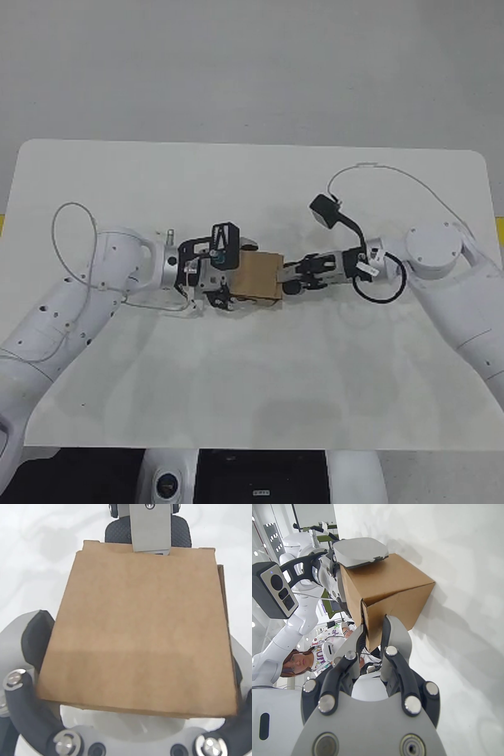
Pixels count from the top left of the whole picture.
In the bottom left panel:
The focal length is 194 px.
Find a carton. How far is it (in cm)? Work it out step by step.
Pixel: (141, 634)
Edges: (54, 624), (229, 635)
Size in pixels = √((229 - 54)² + (635 - 624)²) = 175 px
Actual size ≈ 8.2 cm
Depth = focal length × actual size / size in pixels = 194 × 8.2 / 175 = 9.1 cm
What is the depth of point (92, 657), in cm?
8.2
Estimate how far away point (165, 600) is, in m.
0.095
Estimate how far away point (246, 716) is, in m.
0.070
